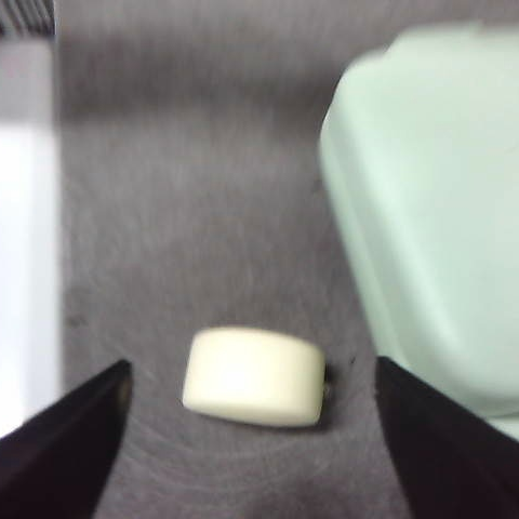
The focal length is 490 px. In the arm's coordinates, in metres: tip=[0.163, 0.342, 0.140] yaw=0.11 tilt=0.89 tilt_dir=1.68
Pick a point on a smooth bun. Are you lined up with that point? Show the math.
Smooth bun: pixel (254, 377)
Where the gripper would land, going straight down: (252, 448)
Offset right in the picture ≈ 0.000 m
Offset up in the picture ≈ 0.022 m
Picture right, in the arm's axes = (cos(yaw), sin(yaw)) = (cos(0.11), sin(0.11)) = (0.994, 0.110)
Picture up, in the arm's axes = (-sin(yaw), cos(yaw)) = (-0.110, 0.994)
Move = offset right × picture right + offset up × picture up = 0.000 × (0.994, 0.110) + 0.022 × (-0.110, 0.994) = (-0.002, 0.022) m
New position = tip + move = (0.163, 0.342) + (-0.002, 0.022) = (0.161, 0.364) m
Distance to move = √((-0.002)² + 0.022²) = 0.022 m
Lined up (within 0.02 m)? 0.022 ≥ 0.02, so no
